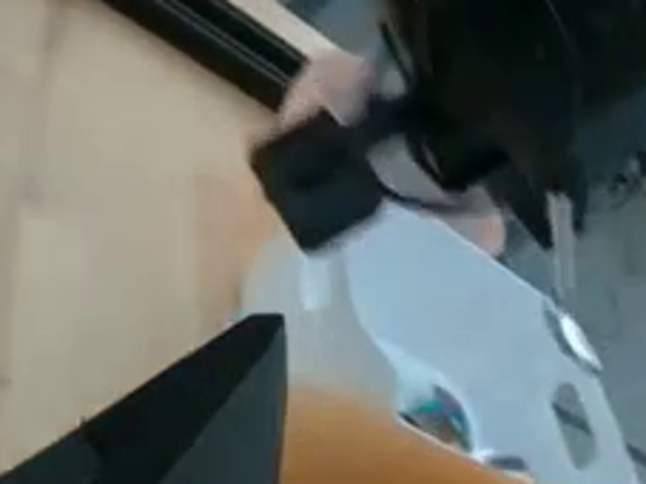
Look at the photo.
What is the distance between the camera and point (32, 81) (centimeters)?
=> Around 46.1 cm
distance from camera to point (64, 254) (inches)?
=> Around 15.7 in
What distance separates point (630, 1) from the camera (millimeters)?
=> Around 238 mm
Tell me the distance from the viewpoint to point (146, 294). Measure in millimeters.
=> Around 423 mm
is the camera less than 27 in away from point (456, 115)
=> Yes
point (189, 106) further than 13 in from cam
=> Yes
